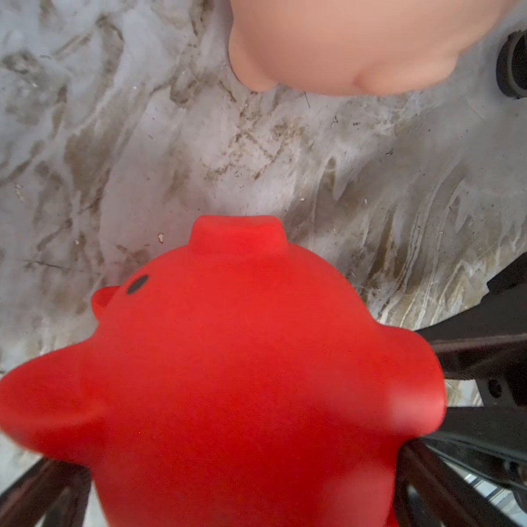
[request] The gripper must shift which way to line up with the peach-pink piggy bank at (323,46), left or right?
[reply] Right
[request] Along the approach vector, what's the offset from the TCP to the peach-pink piggy bank at (323,46)? [mm] No need to be exact. Write numbers in words.
[reply] Forty-two millimetres
[request] you need to point at the peach-pink piggy bank at (323,46) - up or down in your camera picture?
[reply] Up
